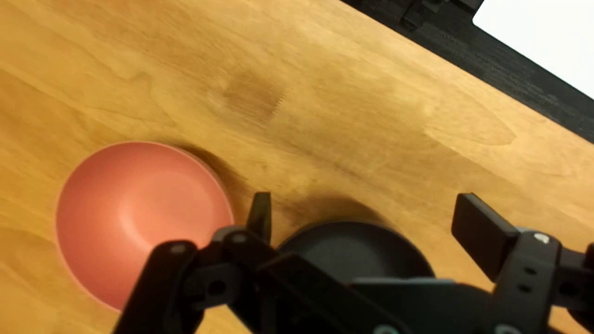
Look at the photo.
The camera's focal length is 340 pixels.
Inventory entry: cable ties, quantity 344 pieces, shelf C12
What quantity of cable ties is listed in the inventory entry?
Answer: 344 pieces
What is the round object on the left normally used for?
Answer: It is a bowl, normally used for holding or serving food.
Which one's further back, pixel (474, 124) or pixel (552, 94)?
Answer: I think pixel (552, 94).
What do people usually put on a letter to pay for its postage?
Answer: A stamp
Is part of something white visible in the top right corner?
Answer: Yes, part of a white object is visible in the top right corner.
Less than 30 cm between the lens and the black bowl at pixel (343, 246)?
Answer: no
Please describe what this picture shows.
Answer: A salmon-red bowl and a partly hidden black bowl sit on a wooden surface, with a black gripper in front of them.
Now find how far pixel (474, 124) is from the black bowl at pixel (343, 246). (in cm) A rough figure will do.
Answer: My estimate is 19 cm.
